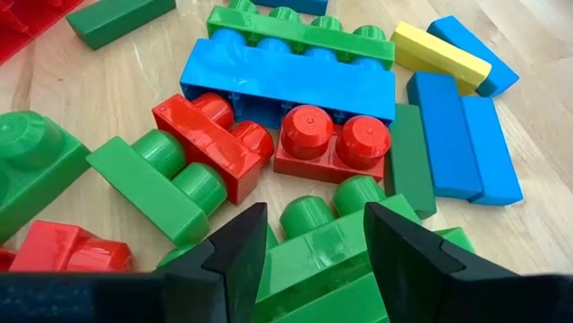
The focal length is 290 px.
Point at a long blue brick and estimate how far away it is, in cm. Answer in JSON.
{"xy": [432, 89], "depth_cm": 20.1}
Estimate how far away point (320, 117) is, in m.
0.15
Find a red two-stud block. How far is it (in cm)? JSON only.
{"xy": [327, 152], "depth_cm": 16.6}
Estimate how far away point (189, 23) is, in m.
0.23
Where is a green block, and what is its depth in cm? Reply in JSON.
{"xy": [42, 153], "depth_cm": 14.5}
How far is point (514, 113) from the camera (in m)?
0.22
